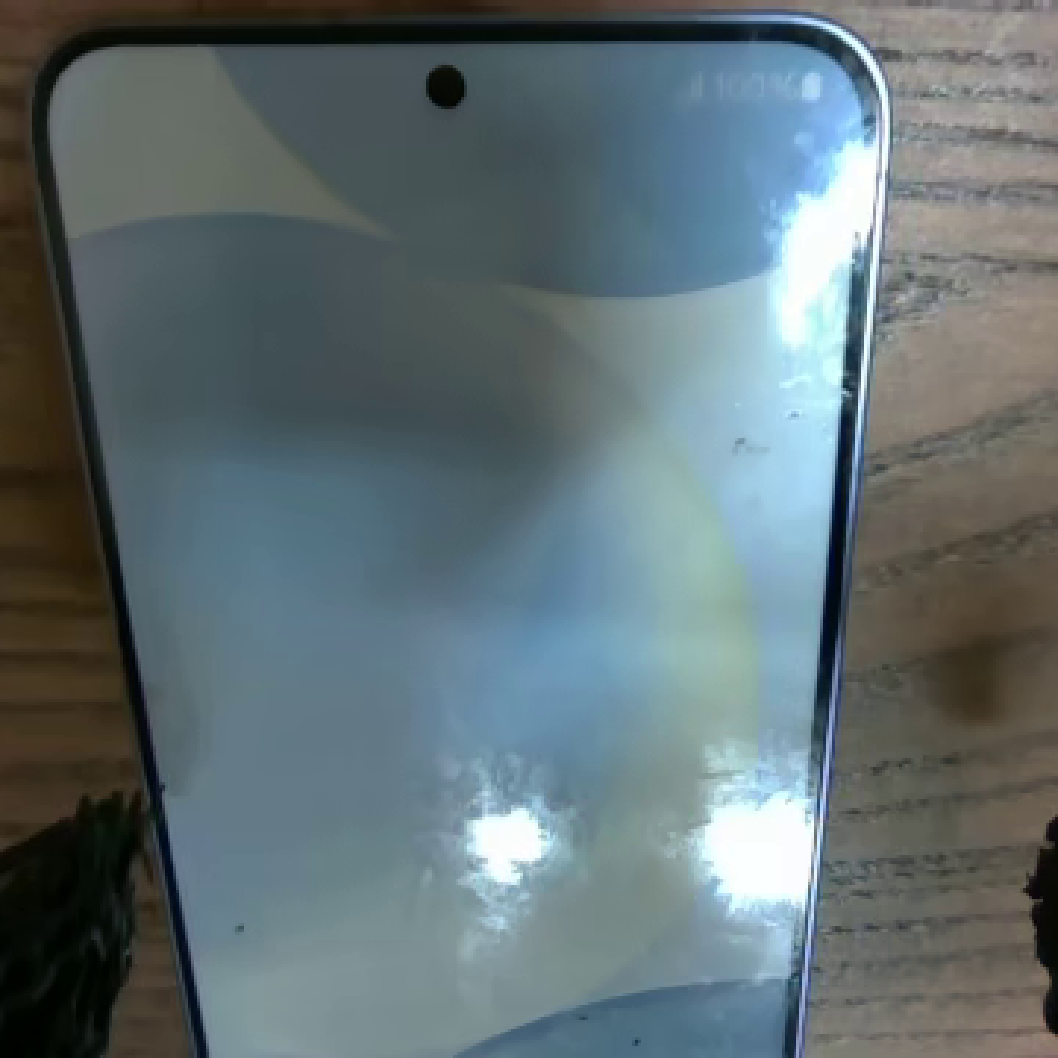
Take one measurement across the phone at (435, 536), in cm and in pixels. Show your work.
True size ≈ 7.5 cm
Opposite edges: (101, 536), (850, 536)
Size in the image = 850 − 101 = 749 px
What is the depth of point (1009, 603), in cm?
10.5
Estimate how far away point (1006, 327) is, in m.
0.095
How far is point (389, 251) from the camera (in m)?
0.086
